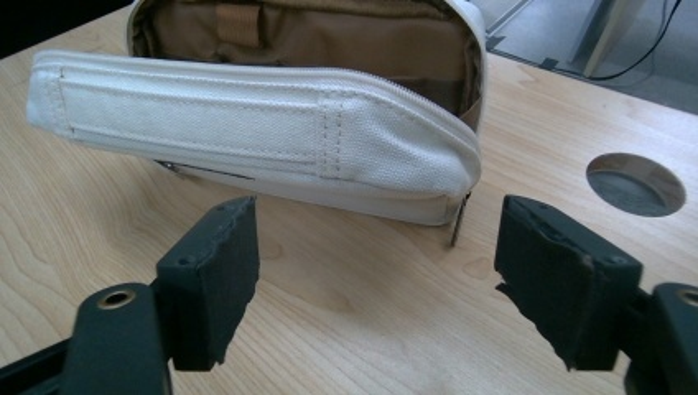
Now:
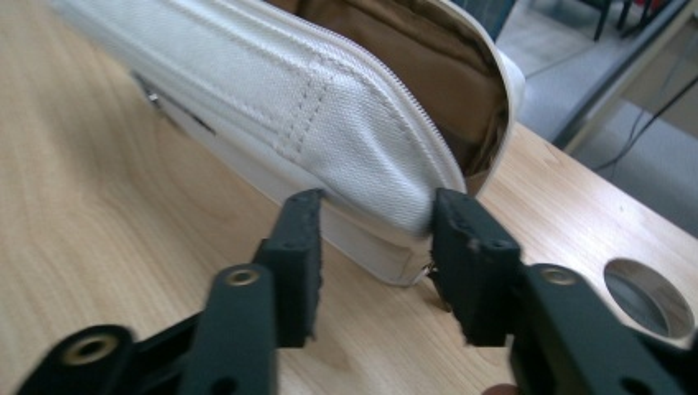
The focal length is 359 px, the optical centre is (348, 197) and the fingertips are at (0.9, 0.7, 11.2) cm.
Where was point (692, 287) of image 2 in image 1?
[685, 162]
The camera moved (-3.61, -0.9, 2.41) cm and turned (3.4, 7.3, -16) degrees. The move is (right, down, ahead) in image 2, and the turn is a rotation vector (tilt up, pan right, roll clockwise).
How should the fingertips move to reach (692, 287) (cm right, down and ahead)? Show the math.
Same point in image 1: (685, 162)
Lens distortion: small
Without the rotation = (685, 162) rotated by (-3.4, -7.3, 16) degrees = (603, 265)
Disparity in x = 603 - 692 = -89 px
Pixels from centre = 603 - 348 = 255 px
Depth = (focal length · move right - pixels from centre · move ahead) / disparity = (359 · (-3.61) - 255 · 2.41) / (-89) = (-1295.99 - 614.55) / (-89) = -1910.54 / (-89) = 21.5 cm
Right of the camera ≈ 20.8 cm
Down from the camera ≈ 5.5 cm
Offset = (right, down, depth) - fingertips = (20.8, 5.5, 21.5) - (0.9, 0.7, 11.2) = (19.9, 4.8, 10.3) cm
Between the fingers? no
